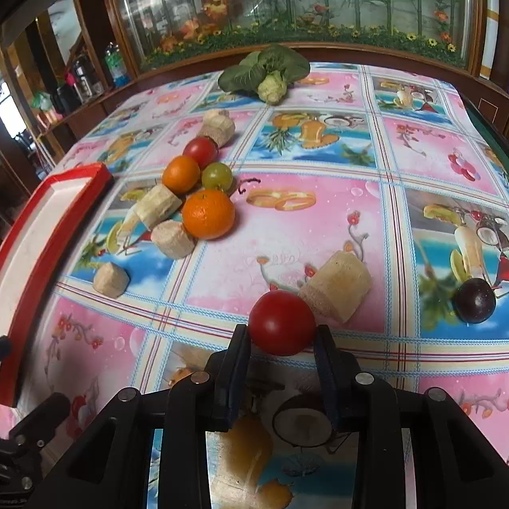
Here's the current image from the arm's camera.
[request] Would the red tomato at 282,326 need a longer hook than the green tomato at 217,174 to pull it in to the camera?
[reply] no
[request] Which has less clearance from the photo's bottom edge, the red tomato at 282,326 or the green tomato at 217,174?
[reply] the red tomato
